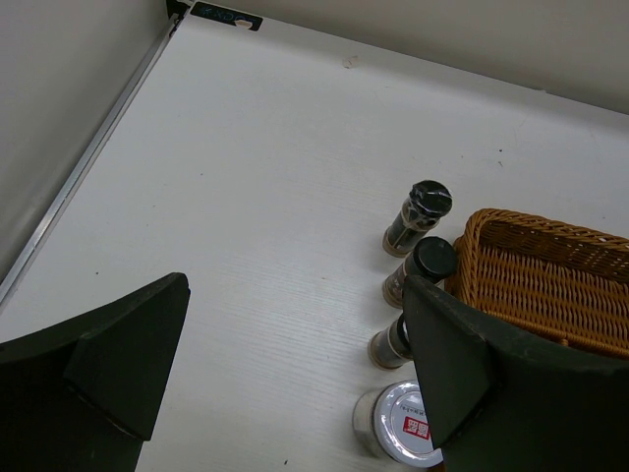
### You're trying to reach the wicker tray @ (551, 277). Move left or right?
Right, judging by the image.

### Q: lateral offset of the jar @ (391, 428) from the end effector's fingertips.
Close to 0.068 m to the right.

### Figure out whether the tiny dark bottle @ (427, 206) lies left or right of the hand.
right

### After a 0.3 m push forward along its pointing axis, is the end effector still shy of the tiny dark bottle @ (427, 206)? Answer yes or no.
No.

